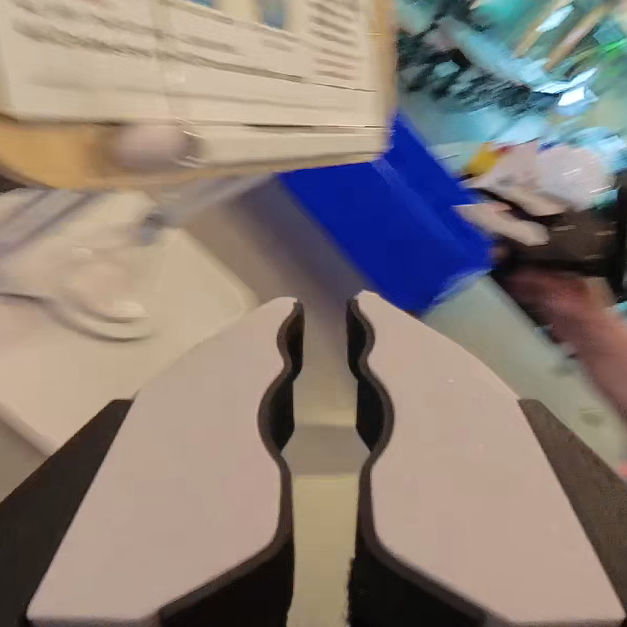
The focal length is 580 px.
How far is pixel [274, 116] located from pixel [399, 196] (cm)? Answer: 32.5cm.
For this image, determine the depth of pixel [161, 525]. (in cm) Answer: 7.2cm.
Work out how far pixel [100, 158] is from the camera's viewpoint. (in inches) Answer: 8.0in.
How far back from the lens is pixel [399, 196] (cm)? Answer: 59.1cm.
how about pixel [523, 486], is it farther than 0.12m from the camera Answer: No.
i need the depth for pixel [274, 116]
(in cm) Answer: 28.5cm.
